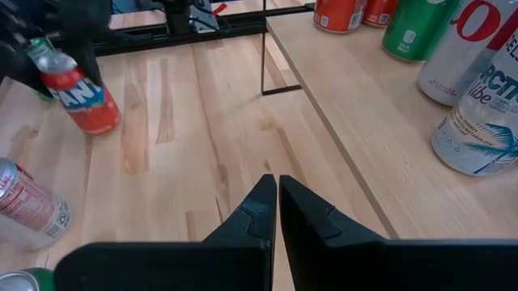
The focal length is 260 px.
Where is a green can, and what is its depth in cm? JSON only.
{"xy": [418, 25], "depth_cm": 27.8}
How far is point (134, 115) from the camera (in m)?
0.459
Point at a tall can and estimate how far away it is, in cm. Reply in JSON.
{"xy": [484, 21], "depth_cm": 20.6}
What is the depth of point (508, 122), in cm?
17.1
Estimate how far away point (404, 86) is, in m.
0.289
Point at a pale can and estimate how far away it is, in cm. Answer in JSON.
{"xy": [475, 137], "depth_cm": 19.1}
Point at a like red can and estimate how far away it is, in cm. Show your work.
Position in the image: (85, 99)
Opposite edges: (47, 53), (111, 130)
Apparent size = √((111 − 47)² + (130 − 53)²) = 100 px
Physical size ≈ 13.5 cm
Depth = focal length × physical size ÷ apparent size = 260 × 13.5 ÷ 100 = 35.1 cm
